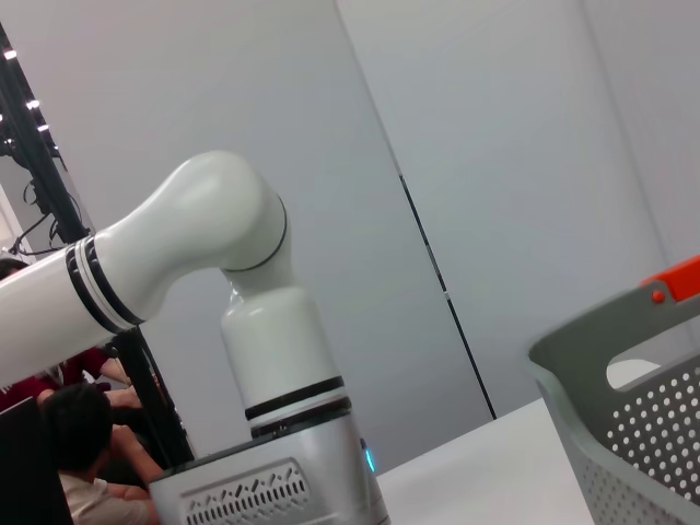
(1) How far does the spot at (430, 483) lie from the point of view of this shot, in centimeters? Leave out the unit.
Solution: 71.6
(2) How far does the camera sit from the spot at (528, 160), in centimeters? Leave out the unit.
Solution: 87.2
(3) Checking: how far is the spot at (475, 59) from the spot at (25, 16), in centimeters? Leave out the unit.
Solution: 54.5
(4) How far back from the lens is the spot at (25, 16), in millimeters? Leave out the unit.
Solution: 787
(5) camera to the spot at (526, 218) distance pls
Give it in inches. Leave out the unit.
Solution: 34.7
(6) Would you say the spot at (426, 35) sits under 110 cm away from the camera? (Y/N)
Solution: Y
